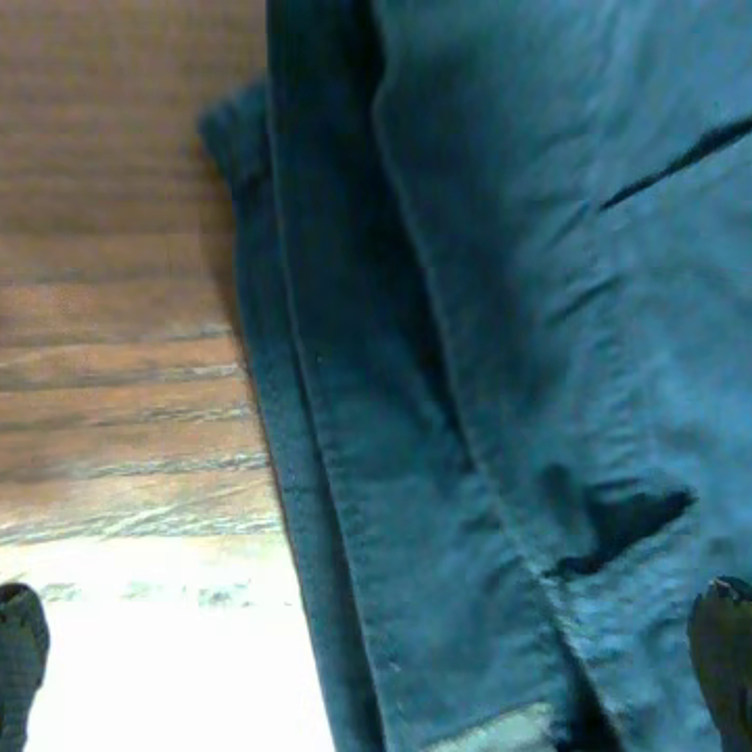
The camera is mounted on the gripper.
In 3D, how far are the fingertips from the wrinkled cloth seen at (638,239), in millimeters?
129 millimeters
